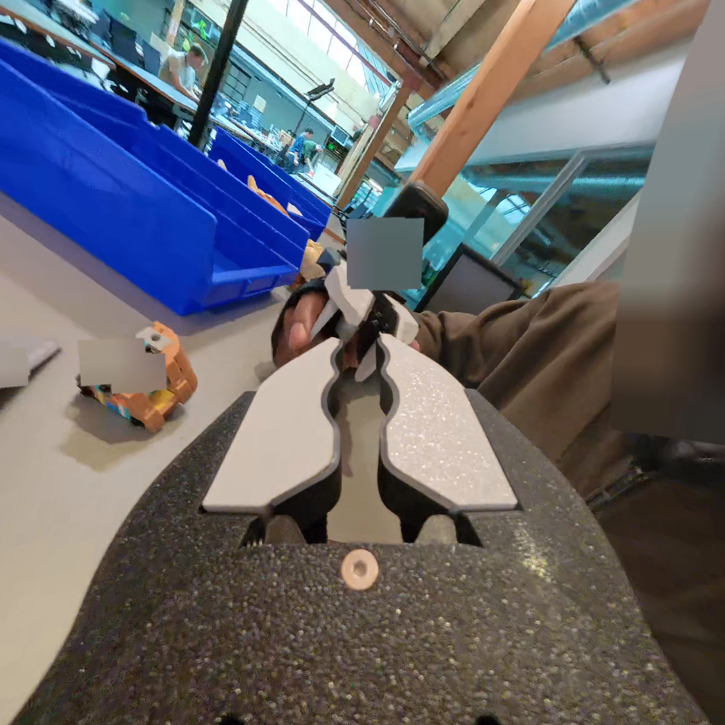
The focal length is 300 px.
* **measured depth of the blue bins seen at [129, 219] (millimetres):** 257
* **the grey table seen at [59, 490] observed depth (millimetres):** 140
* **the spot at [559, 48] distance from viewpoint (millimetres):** 3126
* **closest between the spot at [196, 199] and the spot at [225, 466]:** spot at [225, 466]
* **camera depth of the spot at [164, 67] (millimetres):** 3574
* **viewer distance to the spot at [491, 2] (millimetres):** 3238
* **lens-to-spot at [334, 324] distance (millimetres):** 248
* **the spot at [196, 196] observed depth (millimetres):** 432
